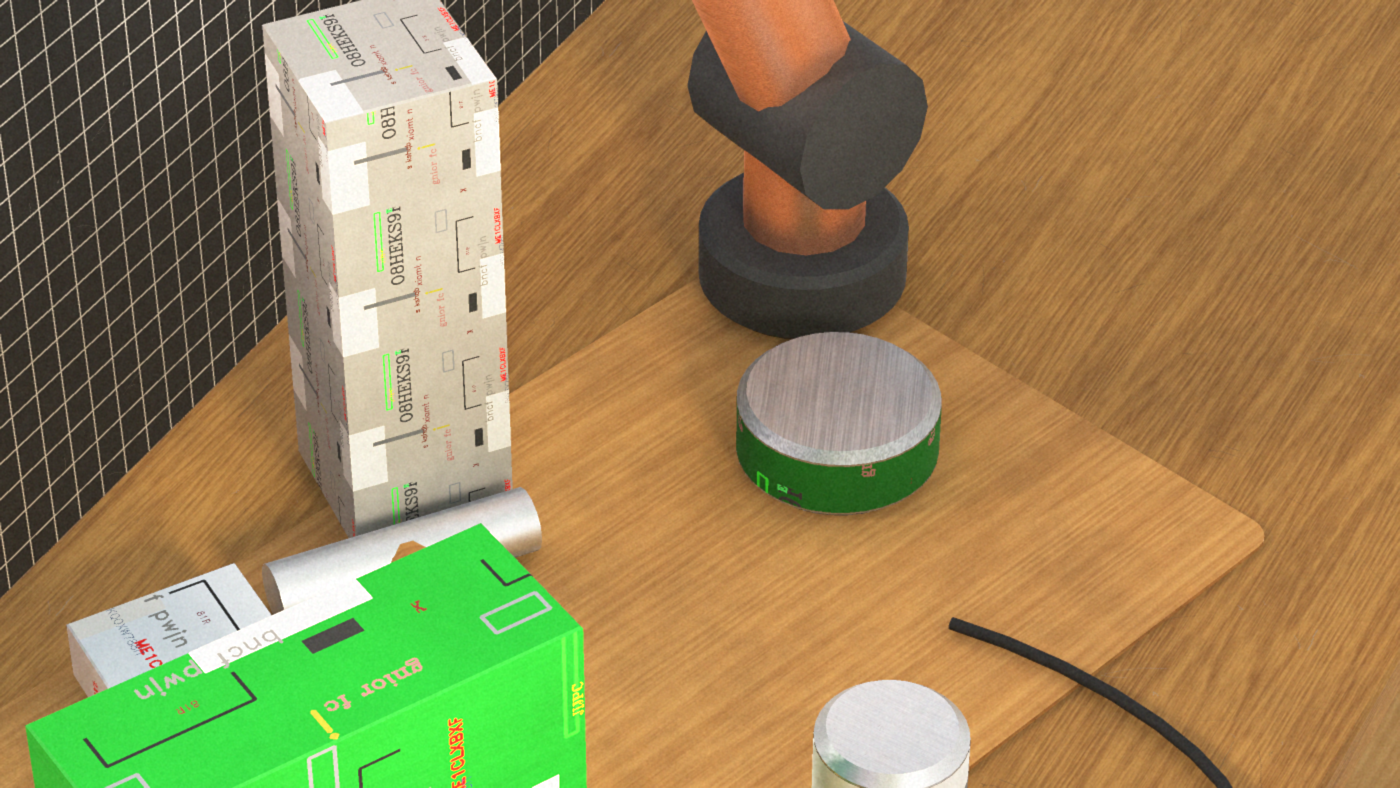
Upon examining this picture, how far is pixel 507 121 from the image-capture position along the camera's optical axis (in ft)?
5.808

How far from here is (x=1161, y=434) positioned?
5.244 feet

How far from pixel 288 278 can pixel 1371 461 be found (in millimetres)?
459

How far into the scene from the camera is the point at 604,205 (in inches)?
67.73

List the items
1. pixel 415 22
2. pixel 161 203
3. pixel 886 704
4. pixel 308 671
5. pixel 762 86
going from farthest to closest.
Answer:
pixel 161 203 > pixel 762 86 > pixel 415 22 > pixel 886 704 > pixel 308 671

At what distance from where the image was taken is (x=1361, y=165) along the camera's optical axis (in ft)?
5.728

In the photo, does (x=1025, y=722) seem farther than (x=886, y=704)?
Yes

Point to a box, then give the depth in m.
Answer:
[391,257], 1.448 m

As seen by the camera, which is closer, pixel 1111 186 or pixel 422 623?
pixel 422 623

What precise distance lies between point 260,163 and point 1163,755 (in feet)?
2.652

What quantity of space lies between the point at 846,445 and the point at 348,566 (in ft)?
0.684

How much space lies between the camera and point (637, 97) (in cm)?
178.6

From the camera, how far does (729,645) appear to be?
58.86 inches

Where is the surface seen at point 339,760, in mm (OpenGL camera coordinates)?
(-109, -111, -1141)

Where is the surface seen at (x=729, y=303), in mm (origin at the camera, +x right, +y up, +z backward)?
(13, 39, -1642)

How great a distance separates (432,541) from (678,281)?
225 mm

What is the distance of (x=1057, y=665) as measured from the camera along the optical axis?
1481mm

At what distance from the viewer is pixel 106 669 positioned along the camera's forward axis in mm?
1443
